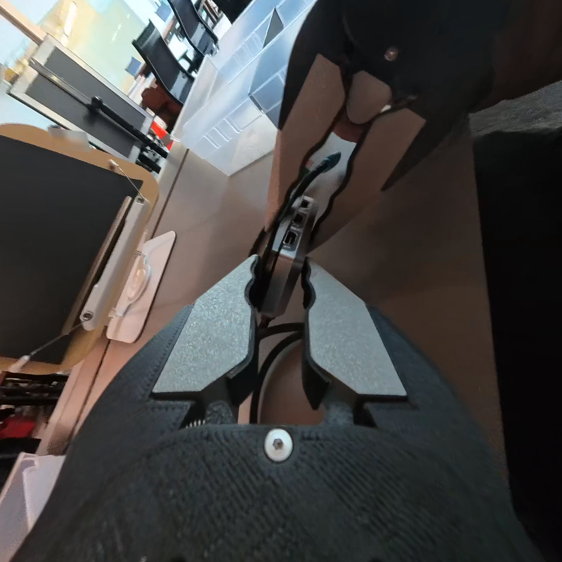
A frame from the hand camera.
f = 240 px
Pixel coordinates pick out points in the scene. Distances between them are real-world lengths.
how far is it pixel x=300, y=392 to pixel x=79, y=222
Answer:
roughly 383 millimeters
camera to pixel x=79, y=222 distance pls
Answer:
roughly 341 millimeters
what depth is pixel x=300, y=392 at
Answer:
roughly 189 millimeters
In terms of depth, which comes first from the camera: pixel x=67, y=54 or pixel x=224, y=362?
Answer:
pixel x=224, y=362
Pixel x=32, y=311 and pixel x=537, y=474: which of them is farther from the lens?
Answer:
pixel x=32, y=311
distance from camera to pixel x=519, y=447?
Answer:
roughly 113 millimeters
